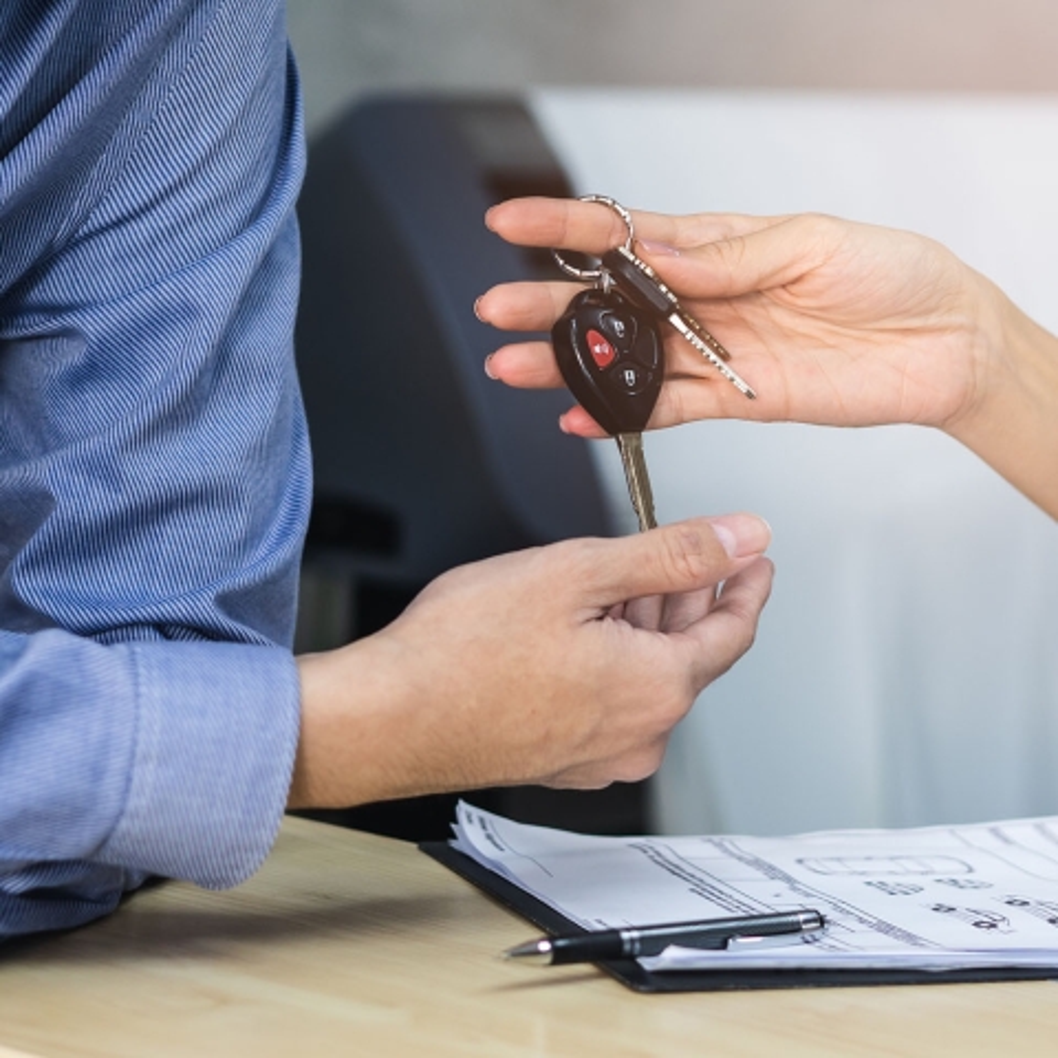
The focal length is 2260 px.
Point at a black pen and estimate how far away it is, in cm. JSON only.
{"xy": [673, 935], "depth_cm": 81.0}
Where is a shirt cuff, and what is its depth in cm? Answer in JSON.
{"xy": [208, 761], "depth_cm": 78.2}
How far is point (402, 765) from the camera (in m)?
0.816
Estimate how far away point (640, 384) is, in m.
0.995
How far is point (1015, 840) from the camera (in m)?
0.992
